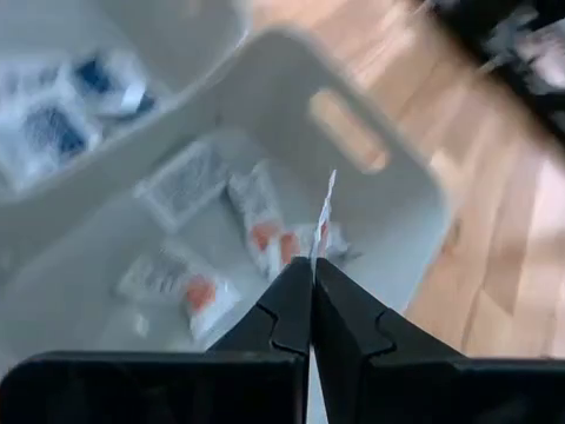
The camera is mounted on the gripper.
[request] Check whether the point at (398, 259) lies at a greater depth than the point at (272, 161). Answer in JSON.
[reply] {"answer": false}
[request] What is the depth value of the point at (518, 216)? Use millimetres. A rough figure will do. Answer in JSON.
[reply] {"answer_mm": 388}
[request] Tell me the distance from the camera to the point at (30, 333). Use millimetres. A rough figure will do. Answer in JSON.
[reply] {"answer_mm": 158}
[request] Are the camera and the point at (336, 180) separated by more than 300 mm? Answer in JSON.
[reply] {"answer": false}
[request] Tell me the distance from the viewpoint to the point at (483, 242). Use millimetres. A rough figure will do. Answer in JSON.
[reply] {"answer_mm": 344}
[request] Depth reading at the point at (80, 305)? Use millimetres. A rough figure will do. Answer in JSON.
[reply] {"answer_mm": 173}
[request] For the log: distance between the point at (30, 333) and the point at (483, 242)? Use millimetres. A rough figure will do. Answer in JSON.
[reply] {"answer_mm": 344}
